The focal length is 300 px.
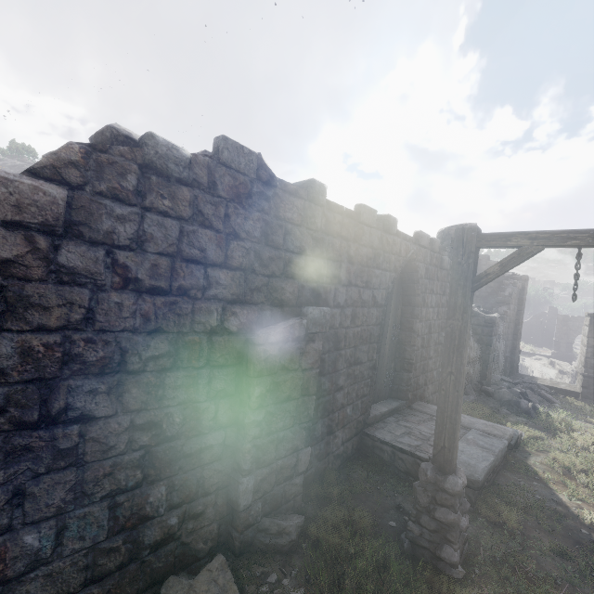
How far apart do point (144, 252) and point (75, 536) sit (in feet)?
9.03

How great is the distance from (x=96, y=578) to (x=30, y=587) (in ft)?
1.85

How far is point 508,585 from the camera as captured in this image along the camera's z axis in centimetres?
392

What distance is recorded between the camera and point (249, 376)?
3.94m

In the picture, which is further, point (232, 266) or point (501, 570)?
point (501, 570)

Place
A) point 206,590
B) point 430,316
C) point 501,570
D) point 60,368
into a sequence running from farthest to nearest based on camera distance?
point 430,316
point 501,570
point 206,590
point 60,368

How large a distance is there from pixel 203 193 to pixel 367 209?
335 cm

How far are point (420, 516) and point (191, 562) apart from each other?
319cm

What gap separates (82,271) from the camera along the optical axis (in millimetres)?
2646

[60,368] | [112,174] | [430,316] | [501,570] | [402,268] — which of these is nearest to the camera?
[60,368]

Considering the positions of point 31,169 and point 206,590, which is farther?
point 206,590

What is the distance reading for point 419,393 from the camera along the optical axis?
9.07 m

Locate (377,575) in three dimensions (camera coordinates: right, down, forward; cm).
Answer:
(98, 339, 361)

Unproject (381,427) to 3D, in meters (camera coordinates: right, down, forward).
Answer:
(2.05, 3.15, 7.16)

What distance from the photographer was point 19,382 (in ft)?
7.90

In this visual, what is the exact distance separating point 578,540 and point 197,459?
254 inches

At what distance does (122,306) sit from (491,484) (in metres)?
7.88

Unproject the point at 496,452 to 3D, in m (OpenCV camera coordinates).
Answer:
(4.23, 3.30, 6.31)

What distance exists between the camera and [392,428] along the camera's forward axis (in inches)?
282

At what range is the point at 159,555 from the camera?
3.40 metres

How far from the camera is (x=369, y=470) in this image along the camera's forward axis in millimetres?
6293

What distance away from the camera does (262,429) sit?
407 cm

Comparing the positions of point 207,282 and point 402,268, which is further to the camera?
point 402,268
